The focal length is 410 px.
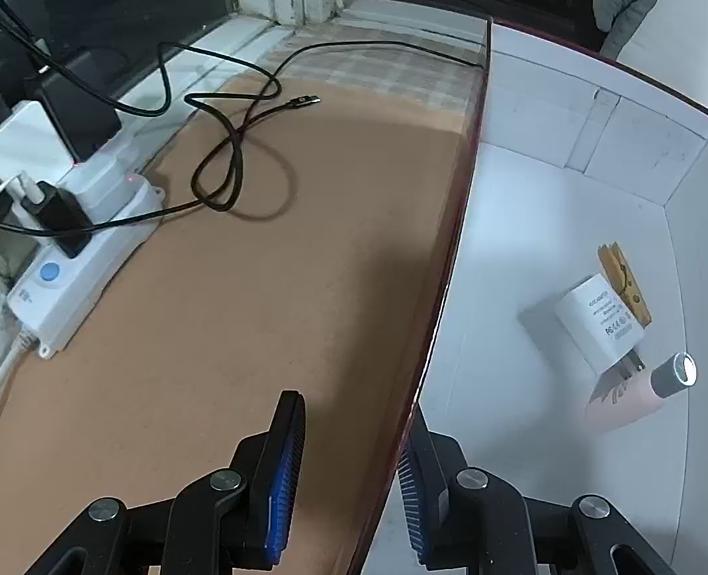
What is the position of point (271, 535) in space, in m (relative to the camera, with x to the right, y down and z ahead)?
(-0.016, 0.047, 0.066)

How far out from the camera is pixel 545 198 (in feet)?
0.862

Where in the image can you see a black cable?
[237,143]

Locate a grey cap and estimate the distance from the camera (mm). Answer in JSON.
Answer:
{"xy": [673, 376], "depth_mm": 122}

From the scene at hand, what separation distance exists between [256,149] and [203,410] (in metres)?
0.191

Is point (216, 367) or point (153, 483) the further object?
point (216, 367)

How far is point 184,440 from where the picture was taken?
7.05 inches

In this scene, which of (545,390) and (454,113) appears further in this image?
(454,113)

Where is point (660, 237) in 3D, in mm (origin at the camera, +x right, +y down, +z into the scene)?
(239, -41, 250)

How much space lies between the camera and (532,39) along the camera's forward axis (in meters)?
0.207

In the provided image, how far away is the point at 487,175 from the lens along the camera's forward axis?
27.1cm

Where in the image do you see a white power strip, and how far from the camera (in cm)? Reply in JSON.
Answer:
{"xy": [76, 287], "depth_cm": 19.9}

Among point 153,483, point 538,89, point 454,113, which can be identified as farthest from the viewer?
point 454,113

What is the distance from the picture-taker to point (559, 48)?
20.4 cm

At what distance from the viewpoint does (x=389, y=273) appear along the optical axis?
230 millimetres

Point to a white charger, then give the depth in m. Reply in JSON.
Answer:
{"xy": [598, 328], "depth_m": 0.186}

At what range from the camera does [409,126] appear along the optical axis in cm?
30.1

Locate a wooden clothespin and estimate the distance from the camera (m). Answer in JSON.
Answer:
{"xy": [624, 282], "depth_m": 0.213}

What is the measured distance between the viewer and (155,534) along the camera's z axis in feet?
0.212

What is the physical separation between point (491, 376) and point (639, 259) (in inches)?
6.07

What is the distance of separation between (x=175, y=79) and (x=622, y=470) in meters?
0.452

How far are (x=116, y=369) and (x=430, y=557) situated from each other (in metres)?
0.197
